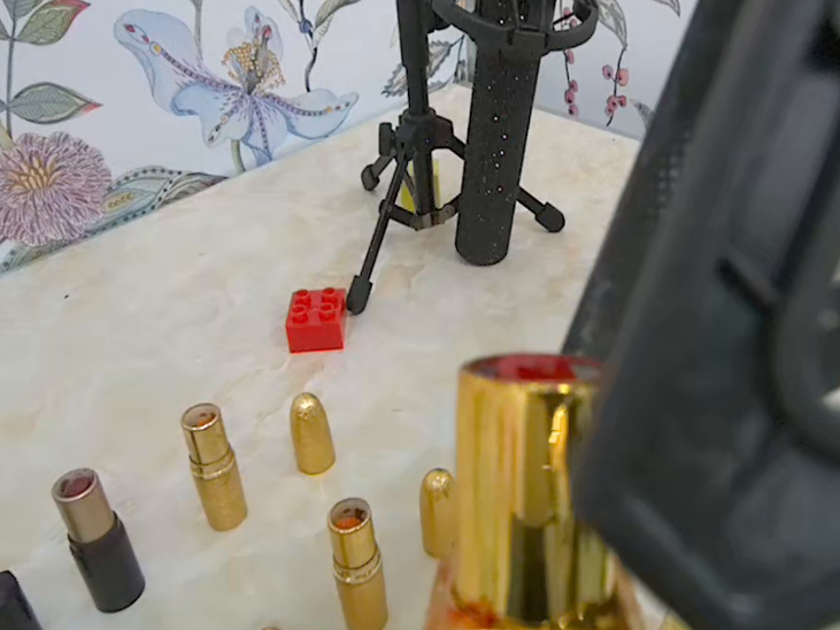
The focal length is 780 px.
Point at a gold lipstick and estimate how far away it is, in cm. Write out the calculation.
Pixel: (213, 459)
Opposite edges: (194, 404), (233, 527)
Size in pixels = √((233 - 194)² + (527 - 404)²) = 129 px
Actual size ≈ 6.0 cm
Distance from the camera = focal length · actual size / size in pixels = 780 · 6.0 / 129 = 36.3 cm
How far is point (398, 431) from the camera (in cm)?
41.7
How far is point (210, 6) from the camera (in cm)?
63.5
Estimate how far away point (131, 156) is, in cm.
62.1
